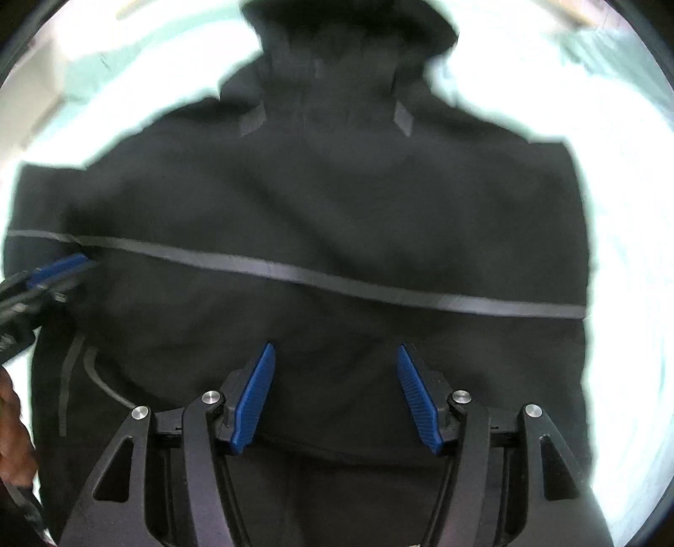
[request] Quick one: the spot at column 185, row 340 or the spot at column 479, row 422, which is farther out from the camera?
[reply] the spot at column 185, row 340
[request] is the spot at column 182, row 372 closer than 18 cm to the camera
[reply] yes
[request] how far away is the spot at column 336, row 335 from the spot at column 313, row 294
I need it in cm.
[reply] 2.5 cm
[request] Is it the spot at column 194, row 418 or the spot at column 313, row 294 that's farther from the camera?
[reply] the spot at column 313, row 294
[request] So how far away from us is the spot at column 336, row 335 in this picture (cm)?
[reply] 13.3 cm
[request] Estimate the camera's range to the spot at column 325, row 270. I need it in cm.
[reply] 14.2 cm
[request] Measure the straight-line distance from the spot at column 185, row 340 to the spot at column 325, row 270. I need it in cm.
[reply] 9.2 cm
